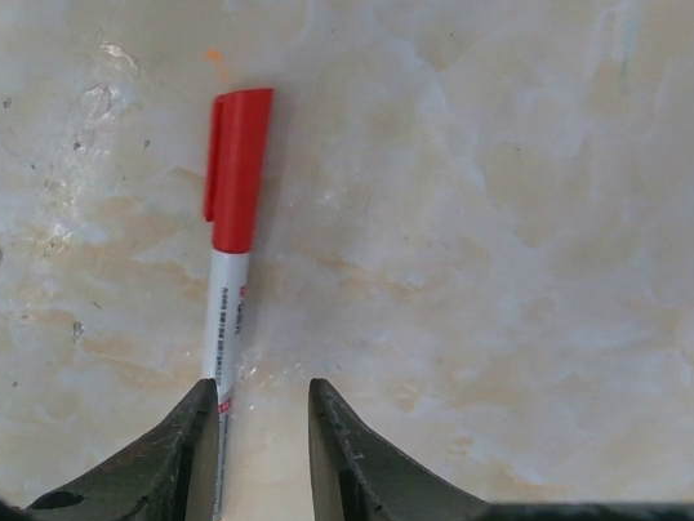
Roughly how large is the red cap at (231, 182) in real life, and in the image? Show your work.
Real span ≈ 4.1 cm
Endpoints: (222, 251), (244, 91)
Span in pixels = √((244 - 222)² + (251 - 91)²) = 162 px
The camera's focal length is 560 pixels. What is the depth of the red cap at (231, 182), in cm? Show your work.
Distance from the camera = focal length · real span / span in pixels = 560 · 4.1 / 162 = 14.2 cm
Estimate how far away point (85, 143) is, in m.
0.14
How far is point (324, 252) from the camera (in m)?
0.16
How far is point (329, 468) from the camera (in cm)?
9.2
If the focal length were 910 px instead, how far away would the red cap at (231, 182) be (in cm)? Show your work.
Distance from the camera = focal length · real span / span in pixels = 910 · 4.1 / 162 = 23.0 cm
